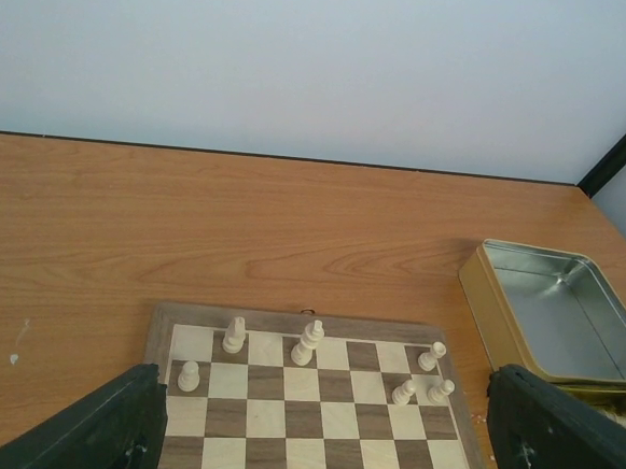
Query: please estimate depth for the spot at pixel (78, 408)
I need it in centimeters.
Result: Approximately 7.0cm
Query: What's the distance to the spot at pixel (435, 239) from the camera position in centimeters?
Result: Approximately 58.2cm
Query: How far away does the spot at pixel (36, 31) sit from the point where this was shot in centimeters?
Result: Approximately 45.0cm
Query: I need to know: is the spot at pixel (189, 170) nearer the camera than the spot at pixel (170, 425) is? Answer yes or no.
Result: No
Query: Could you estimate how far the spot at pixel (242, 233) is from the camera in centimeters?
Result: Approximately 48.9cm
